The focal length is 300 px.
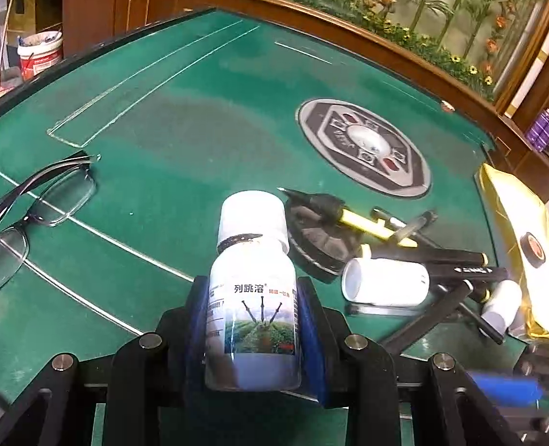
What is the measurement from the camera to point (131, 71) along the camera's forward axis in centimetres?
31.2

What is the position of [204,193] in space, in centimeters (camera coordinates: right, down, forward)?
(-5.3, -2.2, 22.3)

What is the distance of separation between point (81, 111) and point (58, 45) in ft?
5.64

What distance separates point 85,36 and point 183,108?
1.53 m

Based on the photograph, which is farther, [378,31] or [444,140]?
[378,31]

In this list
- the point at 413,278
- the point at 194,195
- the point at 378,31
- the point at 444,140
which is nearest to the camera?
the point at 413,278

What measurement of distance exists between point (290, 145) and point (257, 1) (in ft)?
3.86

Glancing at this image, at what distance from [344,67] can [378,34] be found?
84.3 cm

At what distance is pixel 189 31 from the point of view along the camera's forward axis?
1.492 ft

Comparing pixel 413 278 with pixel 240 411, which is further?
pixel 413 278

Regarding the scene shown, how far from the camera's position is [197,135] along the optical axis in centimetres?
26.5

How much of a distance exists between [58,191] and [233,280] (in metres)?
0.17

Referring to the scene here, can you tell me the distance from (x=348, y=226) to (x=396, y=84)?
0.55 meters

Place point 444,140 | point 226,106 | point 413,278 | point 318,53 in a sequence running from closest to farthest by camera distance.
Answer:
point 413,278 → point 226,106 → point 444,140 → point 318,53

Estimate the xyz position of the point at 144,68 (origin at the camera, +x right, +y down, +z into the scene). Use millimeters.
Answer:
(-168, -201, 324)

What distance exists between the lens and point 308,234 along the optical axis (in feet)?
0.65

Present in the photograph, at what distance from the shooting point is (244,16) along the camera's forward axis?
2.012 ft

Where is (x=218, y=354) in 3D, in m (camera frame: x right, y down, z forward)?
(-0.018, 0.044, 0.091)

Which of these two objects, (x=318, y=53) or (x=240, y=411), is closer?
(x=240, y=411)

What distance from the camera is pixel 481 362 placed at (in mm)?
198

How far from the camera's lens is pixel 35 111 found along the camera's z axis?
221 mm

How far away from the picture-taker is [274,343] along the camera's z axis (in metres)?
0.09

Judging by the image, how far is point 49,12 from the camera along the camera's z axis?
1122 mm
